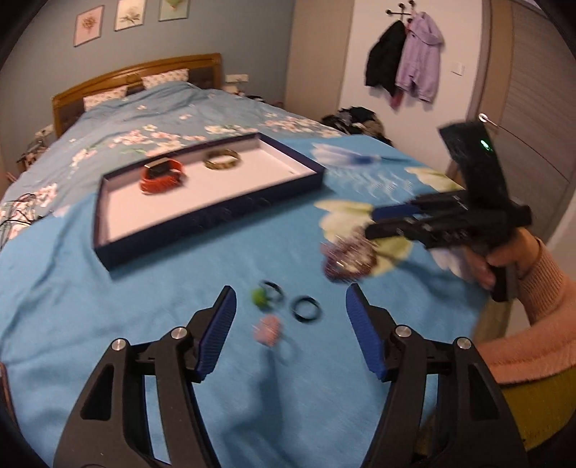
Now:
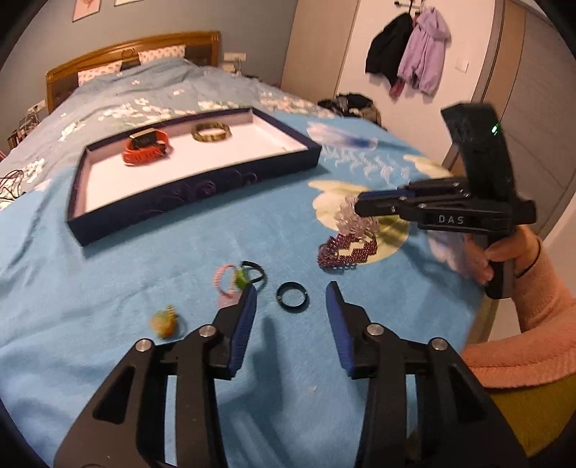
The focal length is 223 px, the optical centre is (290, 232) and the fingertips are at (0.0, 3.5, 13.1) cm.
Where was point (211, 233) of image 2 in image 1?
[230, 255]
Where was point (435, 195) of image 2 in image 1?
[437, 210]
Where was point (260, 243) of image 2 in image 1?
[275, 263]
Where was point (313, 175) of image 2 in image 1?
[320, 196]
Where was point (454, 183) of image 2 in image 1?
[454, 196]
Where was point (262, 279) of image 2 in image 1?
[278, 296]
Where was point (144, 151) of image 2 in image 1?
[160, 180]
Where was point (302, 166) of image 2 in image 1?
[310, 188]
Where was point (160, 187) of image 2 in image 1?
[180, 216]
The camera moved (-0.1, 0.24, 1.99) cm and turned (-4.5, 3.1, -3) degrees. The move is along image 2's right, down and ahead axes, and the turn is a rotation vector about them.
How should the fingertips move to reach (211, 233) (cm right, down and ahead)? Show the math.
Match in image 1: (230, 255)
Lens distortion: small
With the camera's turn undone = (230, 255) rotated by (4.5, -3.1, 3) degrees = (216, 234)
Disparity in x = 216 - 211 = 5 px, too small to triangulate
Depth ≈ 17.8 cm
Right of the camera ≈ -6.6 cm
Down from the camera ≈ 0.1 cm
Offset = (right, down, depth) - fingertips = (-6.6, 0.1, 17.8) - (0.0, 3.5, 13.1) = (-6.6, -3.4, 4.7) cm
If I closed now, would that point be between the fingertips? no
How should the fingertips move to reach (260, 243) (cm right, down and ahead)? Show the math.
Match in image 1: (275, 263)
Lens distortion: small
With the camera's turn undone = (275, 263) rotated by (4.5, -3.1, 3) degrees = (262, 244)
Disparity in x = 262 - 260 = 2 px, too small to triangulate
Depth ≈ 18.0 cm
Right of the camera = (x - centre x) * depth / focal length = (260 - 290) * 18.0 / 223 = -2.4 cm
Down from the camera = (y - centre y) * depth / focal length = (243 - 232) * 18.0 / 223 = 0.9 cm
Offset = (right, down, depth) - fingertips = (-2.4, 0.9, 18.0) - (0.0, 3.5, 13.1) = (-2.4, -2.6, 4.9) cm
If I closed now, would that point be between the fingertips? no
